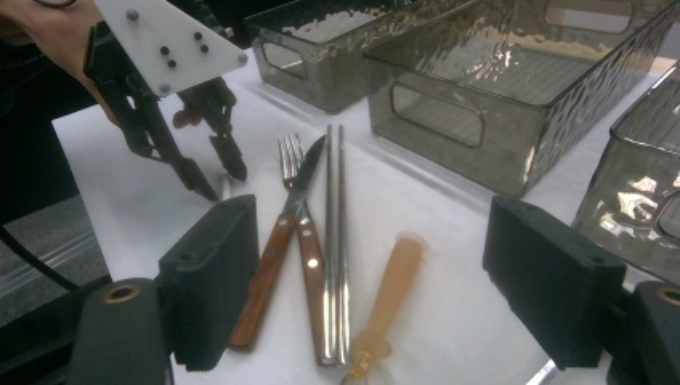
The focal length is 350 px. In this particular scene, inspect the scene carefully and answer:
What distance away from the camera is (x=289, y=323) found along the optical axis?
0.202m

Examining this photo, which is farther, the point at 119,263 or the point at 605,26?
the point at 605,26

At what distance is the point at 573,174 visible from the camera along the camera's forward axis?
26.3cm

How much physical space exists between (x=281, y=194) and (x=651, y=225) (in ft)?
0.775

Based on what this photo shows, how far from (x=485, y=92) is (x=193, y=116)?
223 mm

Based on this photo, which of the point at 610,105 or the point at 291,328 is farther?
the point at 610,105

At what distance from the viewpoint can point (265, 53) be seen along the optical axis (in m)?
0.409

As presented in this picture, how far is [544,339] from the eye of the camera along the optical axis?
7.9 cm

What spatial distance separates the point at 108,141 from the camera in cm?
38.7

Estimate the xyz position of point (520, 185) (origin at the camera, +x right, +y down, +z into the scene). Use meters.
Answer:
(0.125, -0.005, 0.241)

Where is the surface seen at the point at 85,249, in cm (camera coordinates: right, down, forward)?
(-84.1, 18.9, 114.7)

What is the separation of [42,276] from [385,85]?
130.5cm

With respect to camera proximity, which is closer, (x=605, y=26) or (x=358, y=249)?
(x=358, y=249)

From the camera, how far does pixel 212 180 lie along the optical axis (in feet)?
1.030

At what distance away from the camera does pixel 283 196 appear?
28.5cm

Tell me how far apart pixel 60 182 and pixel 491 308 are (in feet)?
4.667

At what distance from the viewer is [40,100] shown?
1011 mm

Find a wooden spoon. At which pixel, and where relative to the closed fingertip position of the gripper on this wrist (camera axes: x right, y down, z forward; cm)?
(388, 281), offset (2.1, 4.7, 9.7)
